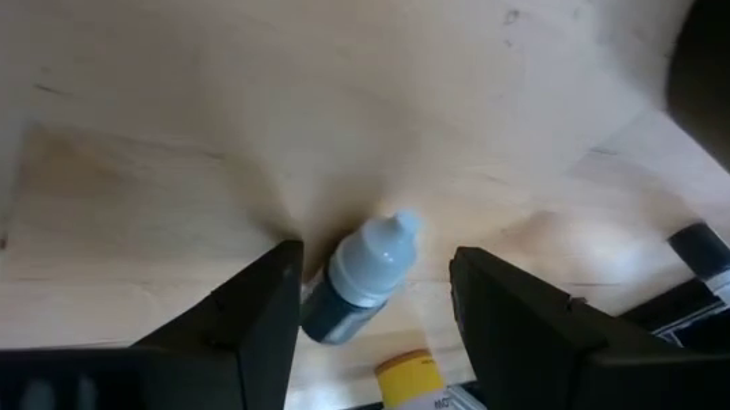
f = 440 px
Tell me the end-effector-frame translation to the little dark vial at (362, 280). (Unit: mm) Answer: 4 millimetres to the left, 1 millimetre down and 8 millimetres back.
